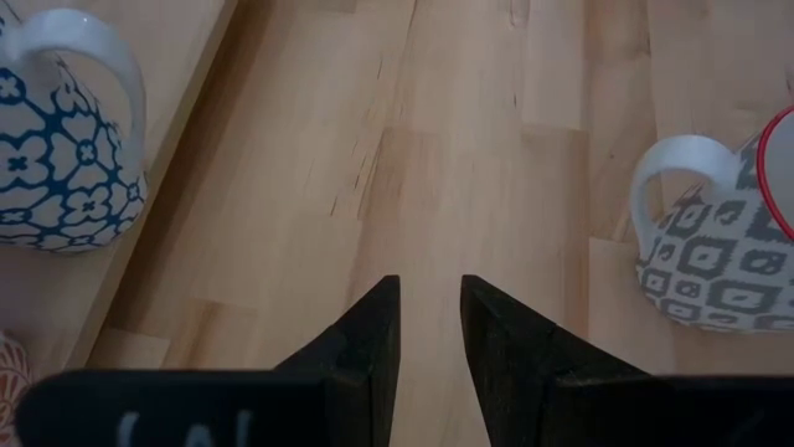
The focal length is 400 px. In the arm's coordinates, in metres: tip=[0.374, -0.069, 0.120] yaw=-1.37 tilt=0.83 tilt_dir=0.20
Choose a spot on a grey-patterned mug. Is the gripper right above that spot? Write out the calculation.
Grey-patterned mug: at (727, 248)
Where the gripper would land: (419, 367)
Gap right in the image ~ 0.125 m
Gap up in the image ~ 0.034 m
Image right, in the arm's axes = (cos(yaw), sin(yaw)) = (cos(-1.37), sin(-1.37)) = (0.199, -0.980)
Image up, in the arm's axes = (-sin(yaw), cos(yaw)) = (0.980, 0.199)
Move = gap right * image right + gap up * image up = 0.125 * (0.199, -0.980) + 0.034 * (0.980, 0.199) = (0.058, -0.116) m
Target = tip + move = (0.374, -0.069) + (0.058, -0.116) = (0.432, -0.185) m
Length of the move = sqrt(0.058**2 + (-0.116)**2) = 0.130 m
Lined up (within 0.02 m)? 0.130 >= 0.02, so no
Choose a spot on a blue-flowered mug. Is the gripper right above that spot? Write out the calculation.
Blue-flowered mug: at (62, 142)
Where the gripper would land: (419, 367)
Gap right in the image ~ -0.145 m
Gap up in the image ~ 0.069 m
Image right, in the arm's axes = (cos(yaw), sin(yaw)) = (cos(-1.37), sin(-1.37)) = (0.199, -0.980)
Image up, in the arm's axes = (-sin(yaw), cos(yaw)) = (0.980, 0.199)
Move = gap right * image right + gap up * image up = -0.145 * (0.199, -0.980) + 0.069 * (0.980, 0.199) = (0.039, 0.156) m
Target = tip + move = (0.374, -0.069) + (0.039, 0.156) = (0.413, 0.087) m
Length of the move = sqrt(0.039**2 + 0.156**2) = 0.161 m
Lined up (within 0.02 m)? 0.161 >= 0.02, so no
